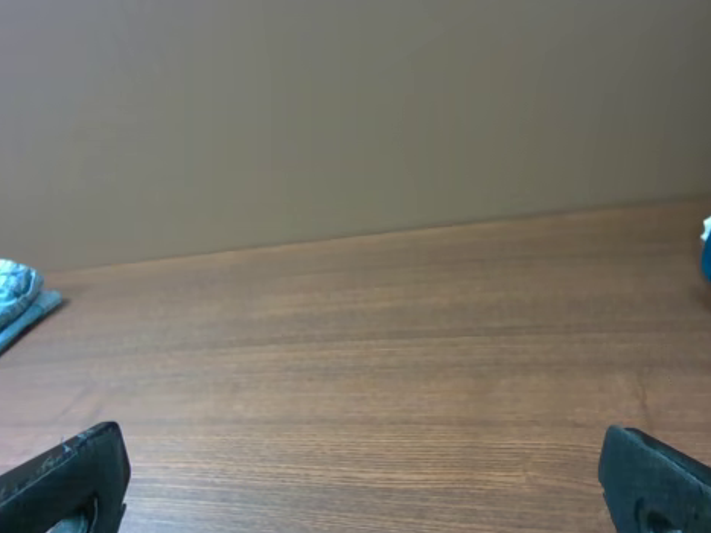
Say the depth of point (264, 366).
44.6 cm.

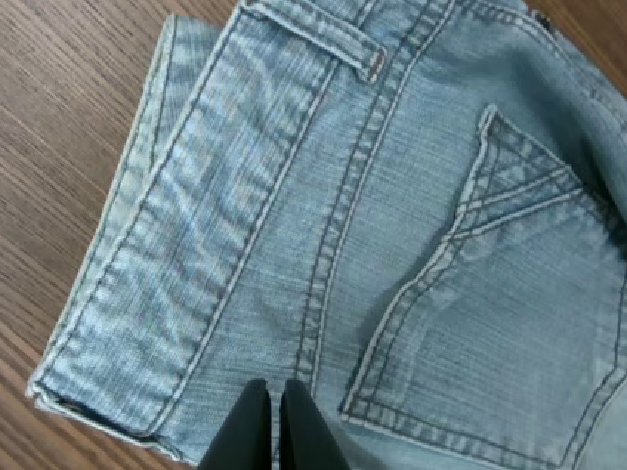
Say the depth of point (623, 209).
20.6 cm.

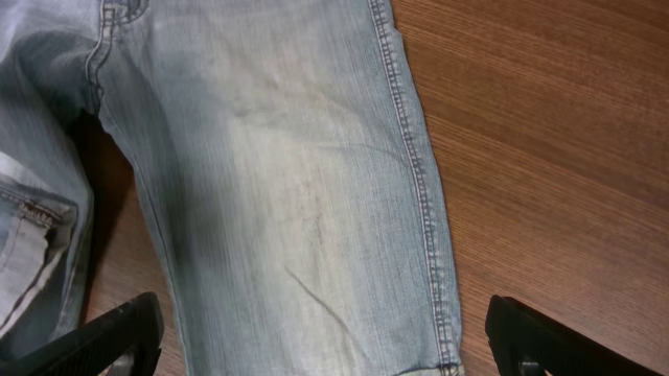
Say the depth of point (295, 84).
27.6 cm.

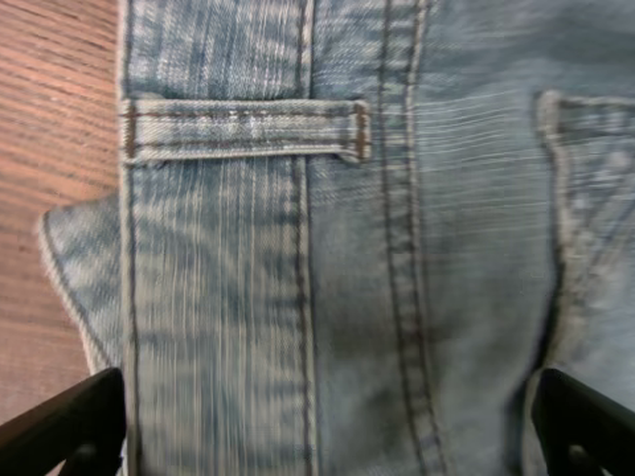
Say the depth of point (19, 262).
11.4 cm.

